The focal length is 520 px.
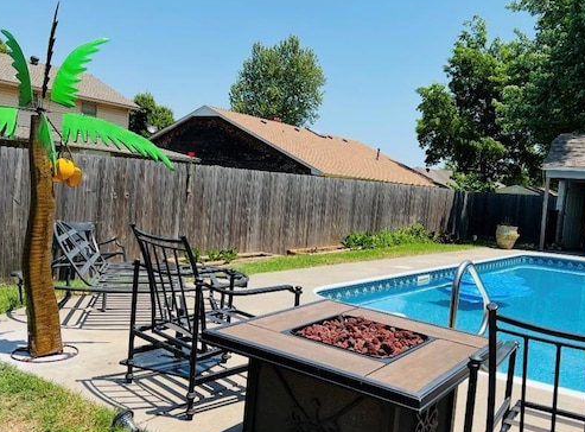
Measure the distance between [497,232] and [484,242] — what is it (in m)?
1.42

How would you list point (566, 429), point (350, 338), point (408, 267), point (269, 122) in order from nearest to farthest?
point (350, 338) < point (566, 429) < point (408, 267) < point (269, 122)

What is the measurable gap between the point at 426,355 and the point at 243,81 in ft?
141

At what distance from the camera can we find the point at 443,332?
2.71 meters

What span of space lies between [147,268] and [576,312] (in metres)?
7.92

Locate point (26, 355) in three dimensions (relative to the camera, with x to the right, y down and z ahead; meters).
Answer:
(-1.94, 1.02, 3.86)

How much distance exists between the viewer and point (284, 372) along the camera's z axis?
226 cm

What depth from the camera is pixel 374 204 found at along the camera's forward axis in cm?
1430

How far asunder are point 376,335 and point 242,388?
1299 mm

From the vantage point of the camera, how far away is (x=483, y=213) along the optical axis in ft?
59.0

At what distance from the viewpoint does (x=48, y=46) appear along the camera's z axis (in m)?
3.61

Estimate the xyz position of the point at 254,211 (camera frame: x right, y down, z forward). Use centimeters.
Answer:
(-78, -8, 1082)

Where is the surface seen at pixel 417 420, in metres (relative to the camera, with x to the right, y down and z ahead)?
(0.53, 0.86, 2.14)

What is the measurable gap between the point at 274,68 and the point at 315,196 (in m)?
31.9

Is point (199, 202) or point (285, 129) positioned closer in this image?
point (199, 202)

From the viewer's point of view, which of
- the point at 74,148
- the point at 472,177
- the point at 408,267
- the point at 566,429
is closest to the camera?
the point at 566,429

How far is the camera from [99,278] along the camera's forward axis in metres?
5.24

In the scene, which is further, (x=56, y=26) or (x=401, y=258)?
(x=401, y=258)

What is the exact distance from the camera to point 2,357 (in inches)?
150

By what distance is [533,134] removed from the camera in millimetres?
20653

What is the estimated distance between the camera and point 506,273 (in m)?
12.1

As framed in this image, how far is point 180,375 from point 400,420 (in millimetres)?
1532

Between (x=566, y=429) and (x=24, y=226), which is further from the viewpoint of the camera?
(x=24, y=226)
